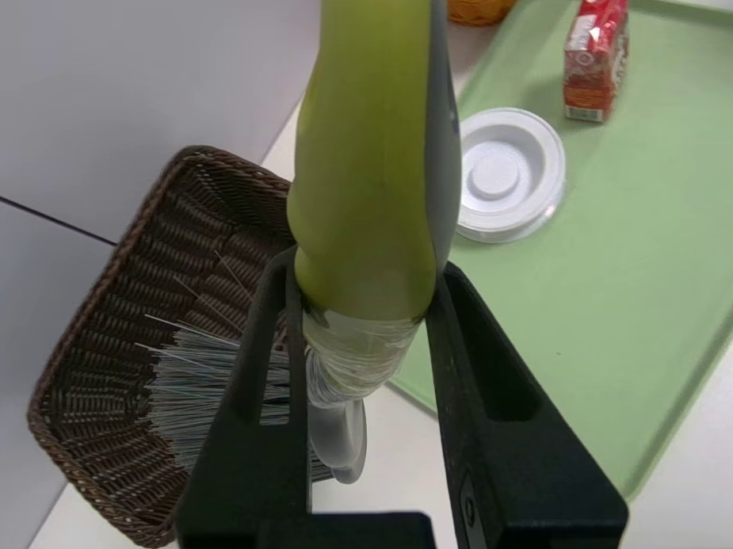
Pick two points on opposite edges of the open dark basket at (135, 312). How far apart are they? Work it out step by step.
Physical span ≈ 31.0 cm
Edges: (88, 500), (230, 153)
Span in pixels = sqrt((230 - 88)^2 + (500 - 153)^2) = 375 px
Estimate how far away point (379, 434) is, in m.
0.433
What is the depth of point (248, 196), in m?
0.458
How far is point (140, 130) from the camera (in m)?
0.428
